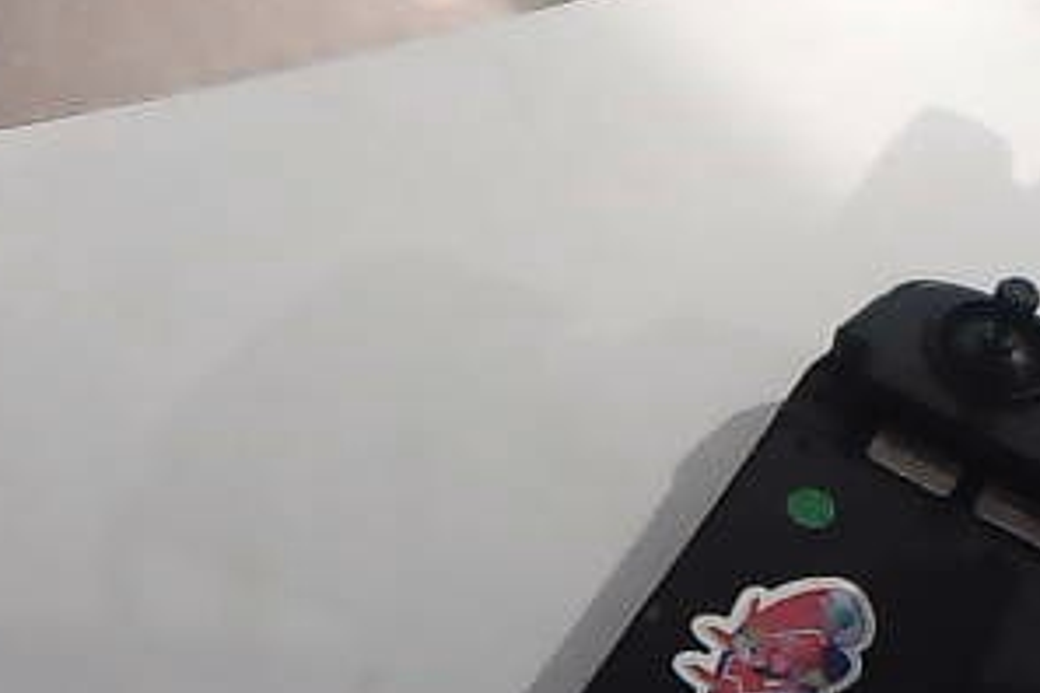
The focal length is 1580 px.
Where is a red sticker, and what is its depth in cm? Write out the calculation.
Location: (772, 663)
Edge pixels: (677, 673), (859, 673)
Apparent span = 859 − 677 = 182 px
Real span ≈ 3.6 cm
Depth = focal length × real span ÷ apparent span = 1580 × 3.6 ÷ 182 = 31.3 cm
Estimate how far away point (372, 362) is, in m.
0.369
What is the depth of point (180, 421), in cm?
34.9
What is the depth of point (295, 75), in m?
0.426
